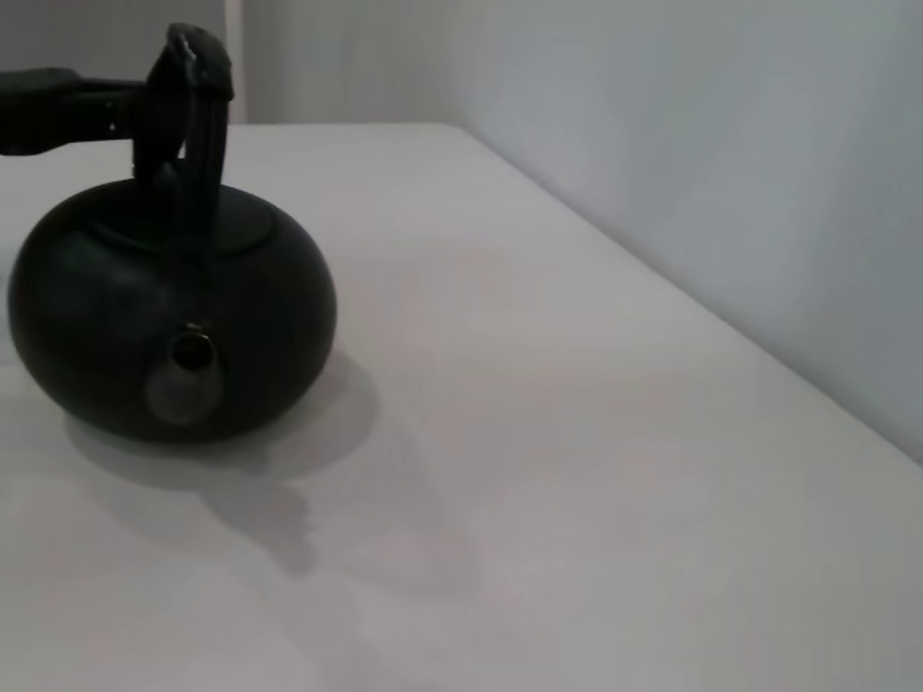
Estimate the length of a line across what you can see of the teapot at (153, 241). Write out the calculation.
Actual size ~ 14.6 cm
Endpoints: (108, 81), (209, 441)
Size in the image = sqrt((209 - 108)**2 + (441 - 81)**2) = 374 px
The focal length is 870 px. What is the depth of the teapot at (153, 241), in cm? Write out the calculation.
Depth = focal length * actual size / size in the image = 870 * 14.6 / 374 = 34.0 cm
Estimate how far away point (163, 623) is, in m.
0.292
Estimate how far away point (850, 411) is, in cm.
45.5
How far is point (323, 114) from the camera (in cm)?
112.2
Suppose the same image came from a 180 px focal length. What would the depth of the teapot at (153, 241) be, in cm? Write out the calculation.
Depth = focal length * actual size / size in the image = 180 * 14.6 / 374 = 7.0 cm
